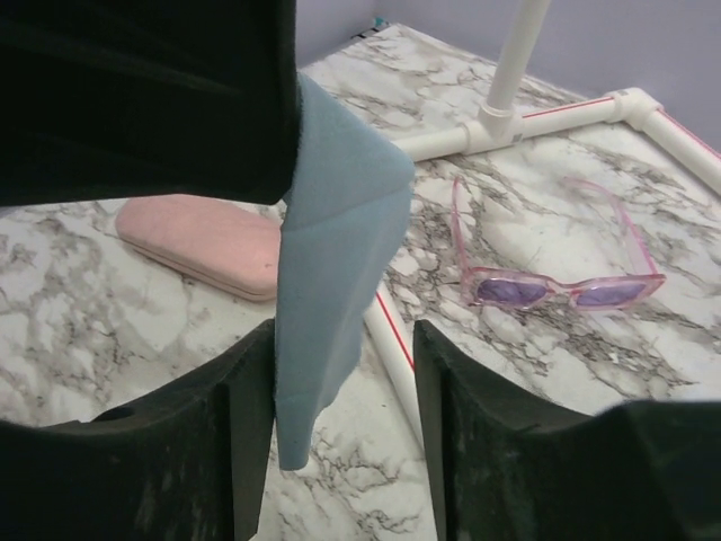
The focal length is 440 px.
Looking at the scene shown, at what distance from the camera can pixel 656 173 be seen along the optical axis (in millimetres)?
455

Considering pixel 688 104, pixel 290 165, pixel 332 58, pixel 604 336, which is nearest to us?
pixel 290 165

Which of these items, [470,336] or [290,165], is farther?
[470,336]

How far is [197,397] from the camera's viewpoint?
8.4 centimetres

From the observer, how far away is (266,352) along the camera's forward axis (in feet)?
0.423

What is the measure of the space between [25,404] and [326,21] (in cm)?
57.3

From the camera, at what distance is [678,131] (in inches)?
17.97

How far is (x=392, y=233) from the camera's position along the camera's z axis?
0.119 m

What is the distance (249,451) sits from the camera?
111 mm

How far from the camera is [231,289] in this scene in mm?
332

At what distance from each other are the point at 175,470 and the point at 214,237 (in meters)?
0.281

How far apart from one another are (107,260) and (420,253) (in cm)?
26.0

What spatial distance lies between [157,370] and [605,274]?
1.182ft

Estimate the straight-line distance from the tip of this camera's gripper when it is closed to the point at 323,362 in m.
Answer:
0.026

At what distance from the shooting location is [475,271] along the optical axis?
0.314 meters

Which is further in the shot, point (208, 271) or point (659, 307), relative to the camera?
point (659, 307)

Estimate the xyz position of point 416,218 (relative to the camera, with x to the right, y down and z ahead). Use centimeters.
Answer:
(4.8, -5.1, 40.3)

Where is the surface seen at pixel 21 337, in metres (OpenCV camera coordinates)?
(-0.248, 0.046, 0.317)

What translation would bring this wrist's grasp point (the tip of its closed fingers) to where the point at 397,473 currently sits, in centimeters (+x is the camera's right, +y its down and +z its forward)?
(2.6, 10.4, 12.2)

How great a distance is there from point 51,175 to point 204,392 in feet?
0.153

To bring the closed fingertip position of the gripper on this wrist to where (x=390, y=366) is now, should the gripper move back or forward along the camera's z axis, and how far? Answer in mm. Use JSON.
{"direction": "forward", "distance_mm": 144}

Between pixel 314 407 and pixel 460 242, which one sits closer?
pixel 314 407

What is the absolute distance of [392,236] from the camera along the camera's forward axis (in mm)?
120

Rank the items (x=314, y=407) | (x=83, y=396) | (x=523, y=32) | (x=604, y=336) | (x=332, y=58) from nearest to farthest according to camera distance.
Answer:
(x=314, y=407) → (x=83, y=396) → (x=604, y=336) → (x=523, y=32) → (x=332, y=58)

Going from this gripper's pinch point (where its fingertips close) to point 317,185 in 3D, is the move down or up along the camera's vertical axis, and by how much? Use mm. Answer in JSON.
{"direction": "up", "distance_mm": 39}

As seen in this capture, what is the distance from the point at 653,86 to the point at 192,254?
1.724ft

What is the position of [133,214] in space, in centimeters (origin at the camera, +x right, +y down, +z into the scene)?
(-18.3, -4.7, 34.8)
